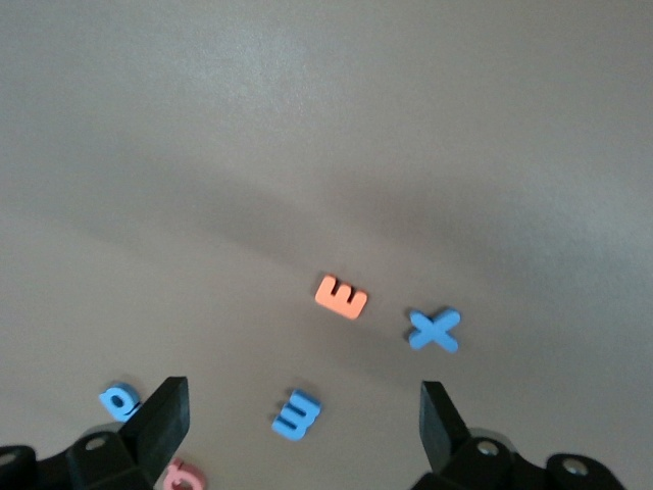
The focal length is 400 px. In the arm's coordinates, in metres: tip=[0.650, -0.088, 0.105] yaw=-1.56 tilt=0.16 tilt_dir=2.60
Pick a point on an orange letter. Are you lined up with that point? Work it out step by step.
Orange letter: at (330, 296)
Going straight down, the gripper lands at: (327, 306)
Offset right in the picture ≈ 0.002 m
Offset up in the picture ≈ 0.007 m
Picture right, in the arm's axes = (cos(yaw), sin(yaw)) = (cos(-1.56), sin(-1.56)) = (0.011, -1.000)
Picture up, in the arm's axes = (-sin(yaw), cos(yaw)) = (1.000, 0.011)
Move = offset right × picture right + offset up × picture up = 0.002 × (0.011, -1.000) + 0.007 × (1.000, 0.011) = (0.007, -0.002) m
Goal = tip + move = (0.650, -0.088) + (0.007, -0.002) = (0.657, -0.090) m
Length of the move = √(0.007² + (-0.002)²) = 0.007 m
Lined up (within 0.02 m)? 0.007 < 0.02, so yes
